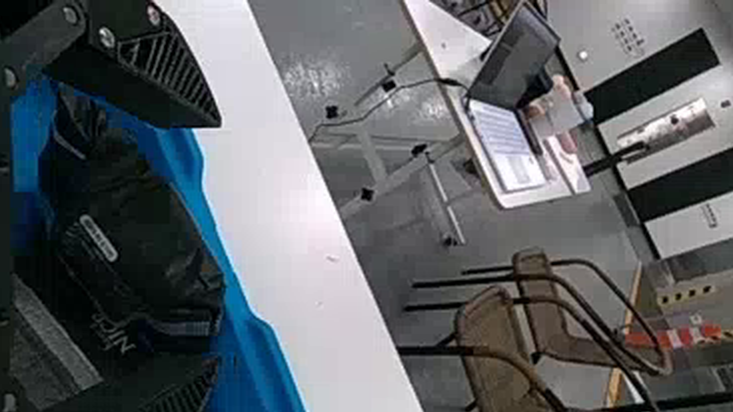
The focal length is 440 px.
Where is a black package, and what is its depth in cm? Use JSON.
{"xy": [130, 249], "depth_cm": 16.1}
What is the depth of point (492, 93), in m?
1.09
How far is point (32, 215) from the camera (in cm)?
21.1
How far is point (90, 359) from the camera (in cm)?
17.7
